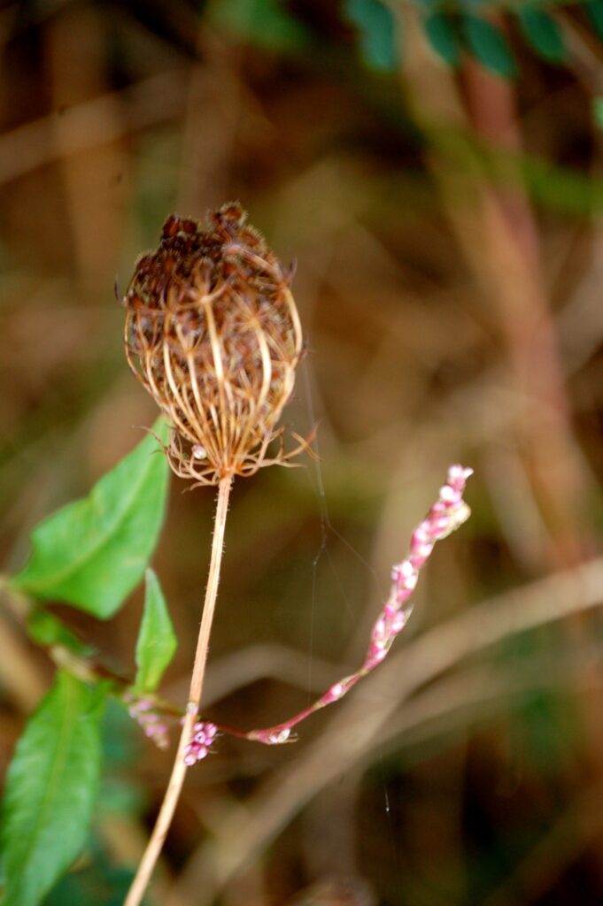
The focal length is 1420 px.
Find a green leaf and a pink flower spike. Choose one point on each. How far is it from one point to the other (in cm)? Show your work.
Green leaf: at (103, 535), depth ≈ 26.7 cm
Pink flower spike: at (397, 598), depth ≈ 22.1 cm
Offset in the image plane ≈ 5.3 cm
Depth offset = 26.7 − 22.1 = 4.6 cm
Distance = √(offset in the image plane² + depth offset²) = √(5.3² + 4.6²) = 7.0 cm
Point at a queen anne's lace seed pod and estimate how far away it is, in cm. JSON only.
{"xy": [214, 342], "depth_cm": 21.9}
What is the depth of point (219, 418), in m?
0.23
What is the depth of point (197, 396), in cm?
22.4
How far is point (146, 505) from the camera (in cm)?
25.9
